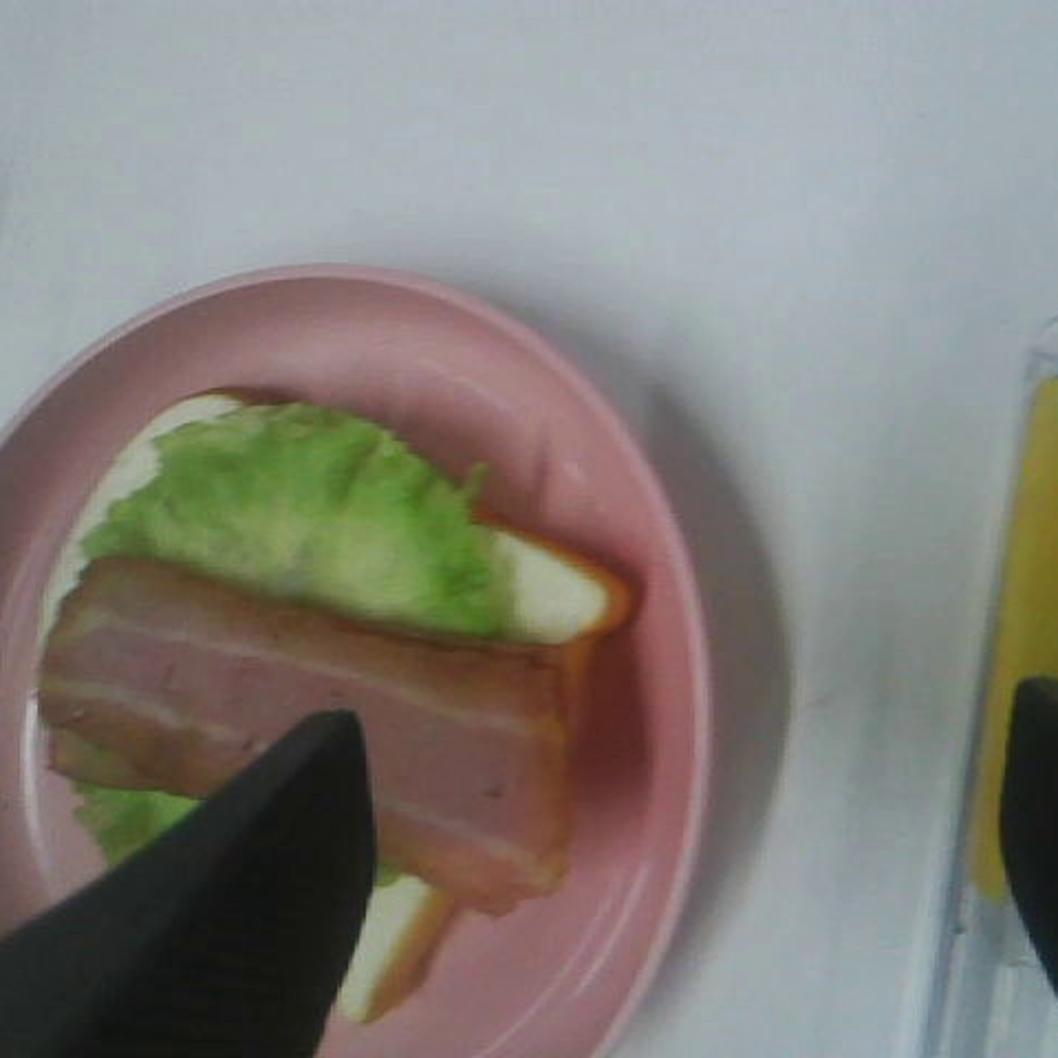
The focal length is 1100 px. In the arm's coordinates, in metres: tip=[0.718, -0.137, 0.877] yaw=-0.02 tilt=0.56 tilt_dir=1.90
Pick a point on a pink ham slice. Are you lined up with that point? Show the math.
Pink ham slice: at (173, 673)
Going straight down, the gripper lands at: (773, 717)
Error right in the image ≈ -0.132 m
Error up in the image ≈ 0.009 m
Image right, in the arm's axes = (cos(yaw), sin(yaw)) = (cos(-0.02), sin(-0.02)) = (1.000, -0.020)
Image up, in the arm's axes = (-sin(yaw), cos(yaw)) = (0.020, 1.000)
Move = error right · image right + error up · image up = -0.132 · (1.000, -0.020) + 0.009 · (0.020, 1.000) = (-0.132, 0.012) m
Target = tip + move = (0.718, -0.137) + (-0.132, 0.012) = (0.586, -0.125) m
Length of the move = √((-0.132)² + 0.012²) = 0.133 m
Lined up (within 0.02 m)? 0.133 ≥ 0.02, so no
